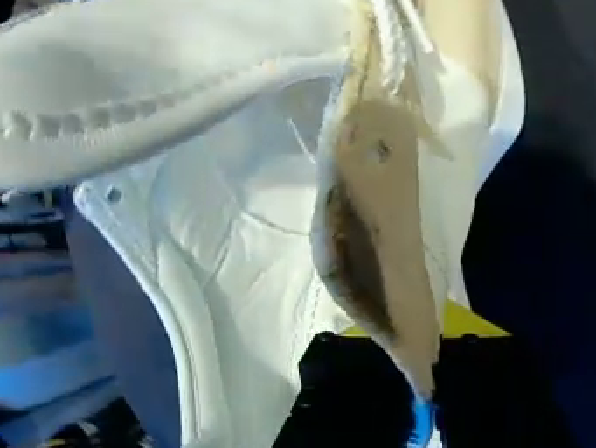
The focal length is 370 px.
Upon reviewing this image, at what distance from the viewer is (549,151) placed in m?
0.138

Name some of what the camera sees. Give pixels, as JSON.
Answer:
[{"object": "tongue", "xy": [107, 91]}, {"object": "collar wall", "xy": [376, 240]}]

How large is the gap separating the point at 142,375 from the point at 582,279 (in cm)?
39.9

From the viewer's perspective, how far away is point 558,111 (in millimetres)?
133

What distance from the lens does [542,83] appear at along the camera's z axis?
0.135m

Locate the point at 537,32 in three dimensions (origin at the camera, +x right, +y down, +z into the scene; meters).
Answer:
(0.111, -0.092, 0.132)

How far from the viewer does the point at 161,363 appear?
1.054 feet

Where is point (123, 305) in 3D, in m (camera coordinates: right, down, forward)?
(-0.185, 0.086, 0.343)

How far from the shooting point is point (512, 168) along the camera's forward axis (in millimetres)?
149

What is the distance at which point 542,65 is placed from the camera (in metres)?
0.133

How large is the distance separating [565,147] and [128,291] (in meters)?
0.367

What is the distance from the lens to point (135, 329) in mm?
338

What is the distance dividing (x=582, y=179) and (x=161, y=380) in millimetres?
380

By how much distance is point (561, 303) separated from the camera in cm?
14.4
